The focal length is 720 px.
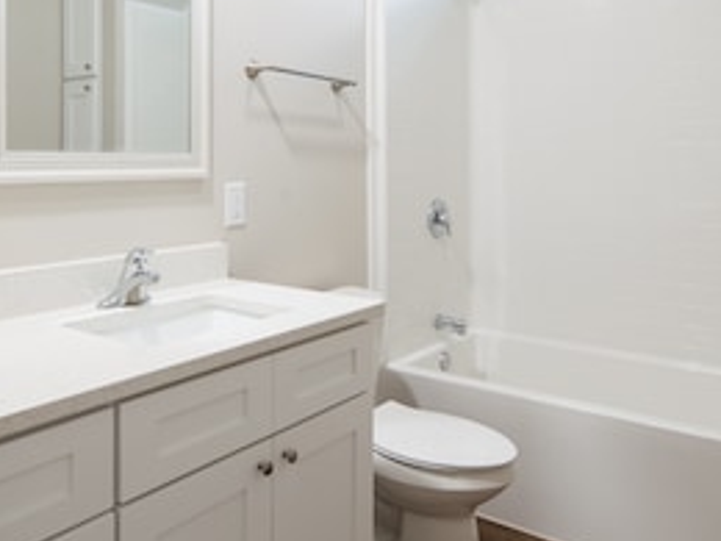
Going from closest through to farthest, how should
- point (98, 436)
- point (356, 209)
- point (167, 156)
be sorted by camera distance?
1. point (98, 436)
2. point (167, 156)
3. point (356, 209)

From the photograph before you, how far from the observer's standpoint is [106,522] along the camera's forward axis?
116 centimetres

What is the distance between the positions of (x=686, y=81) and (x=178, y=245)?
82.6 inches

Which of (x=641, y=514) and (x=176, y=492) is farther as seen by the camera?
(x=641, y=514)

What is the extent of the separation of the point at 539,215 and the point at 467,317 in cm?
56

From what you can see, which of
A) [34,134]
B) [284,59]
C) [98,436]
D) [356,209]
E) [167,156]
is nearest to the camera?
[98,436]

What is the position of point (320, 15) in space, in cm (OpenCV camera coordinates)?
(-14, -86, 231)

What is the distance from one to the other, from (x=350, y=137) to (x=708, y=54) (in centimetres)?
144

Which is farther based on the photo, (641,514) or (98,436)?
(641,514)

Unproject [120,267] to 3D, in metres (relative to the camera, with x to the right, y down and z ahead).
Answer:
(-0.59, -0.01, 1.74)

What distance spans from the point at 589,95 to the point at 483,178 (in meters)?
0.58

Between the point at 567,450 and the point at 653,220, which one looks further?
the point at 653,220

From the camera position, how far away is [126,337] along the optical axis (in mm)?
1640

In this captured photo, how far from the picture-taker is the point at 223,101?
78.6 inches

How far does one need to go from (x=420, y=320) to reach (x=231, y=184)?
1.16 m

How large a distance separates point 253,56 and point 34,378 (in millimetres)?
1257

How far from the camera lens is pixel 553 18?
3.04 metres

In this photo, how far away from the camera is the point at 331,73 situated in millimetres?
2393

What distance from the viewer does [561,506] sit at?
8.21ft

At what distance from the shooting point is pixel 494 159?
3284mm

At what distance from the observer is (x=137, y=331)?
5.48 ft

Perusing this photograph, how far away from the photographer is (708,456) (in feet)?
7.34

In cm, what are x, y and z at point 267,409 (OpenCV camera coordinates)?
(-19, 26, 147)
